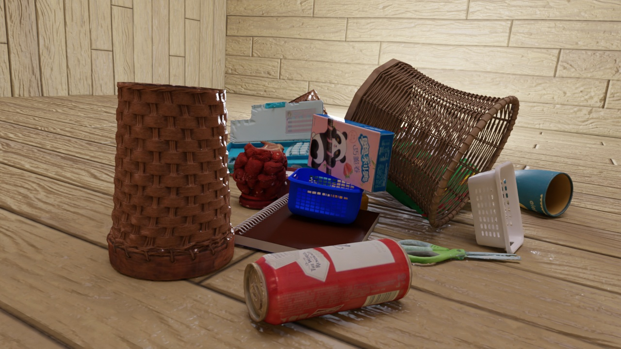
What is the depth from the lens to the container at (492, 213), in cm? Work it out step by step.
Edge pixels: (499, 164), (512, 253)
Real size across the line of sight: about 13.5 cm
Size in the image = sqrt((512 - 499)^2 + (253 - 164)^2) = 90 px
Focal length: about 450 px
Depth = focal length * real size / size in the image = 450 * 13.5 / 90 = 67.5 cm
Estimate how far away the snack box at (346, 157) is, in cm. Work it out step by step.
Edge pixels: (310, 142), (389, 162)
Real size across the line of sight: about 12.4 cm
Size in the image = sqrt((389 - 310)^2 + (162 - 142)^2) = 81 px
Depth = focal length * real size / size in the image = 450 * 12.4 / 81 = 68.9 cm
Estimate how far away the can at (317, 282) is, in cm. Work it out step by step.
Edge pixels: (243, 294), (410, 261)
Real size across the line of sight: about 17.2 cm
Size in the image = sqrt((410 - 243)^2 + (294 - 261)^2) = 170 px
Depth = focal length * real size / size in the image = 450 * 17.2 / 170 = 45.5 cm
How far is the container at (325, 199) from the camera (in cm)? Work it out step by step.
Edge pixels: (289, 188), (360, 203)
Real size across the line of sight: about 11.3 cm
Size in the image = sqrt((360 - 289)^2 + (203 - 188)^2) = 73 px
Depth = focal length * real size / size in the image = 450 * 11.3 / 73 = 69.7 cm
